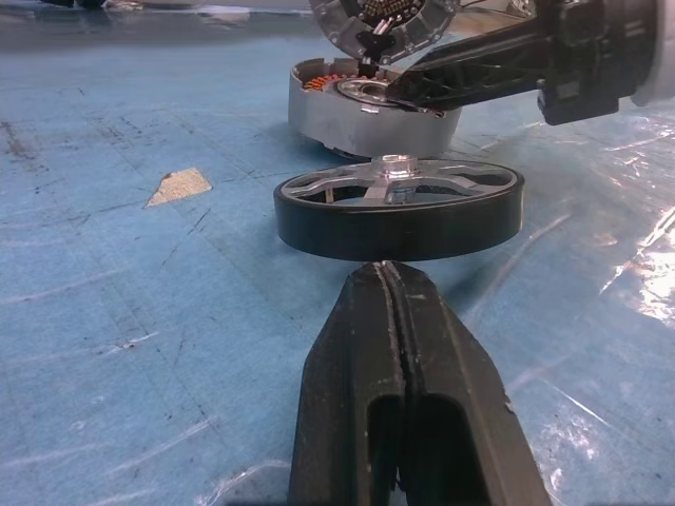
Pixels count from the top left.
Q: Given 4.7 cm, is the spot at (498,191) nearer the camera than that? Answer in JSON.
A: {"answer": false}
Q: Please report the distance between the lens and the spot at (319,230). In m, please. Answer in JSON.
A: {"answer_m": 0.118}
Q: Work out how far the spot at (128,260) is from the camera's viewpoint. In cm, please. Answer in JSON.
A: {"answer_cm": 13.9}
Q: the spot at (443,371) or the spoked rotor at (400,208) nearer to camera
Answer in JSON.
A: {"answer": "spot at (443,371)"}
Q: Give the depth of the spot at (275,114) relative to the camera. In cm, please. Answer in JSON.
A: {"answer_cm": 27.3}
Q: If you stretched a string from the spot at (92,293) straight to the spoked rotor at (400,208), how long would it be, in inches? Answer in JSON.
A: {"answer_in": 3.7}
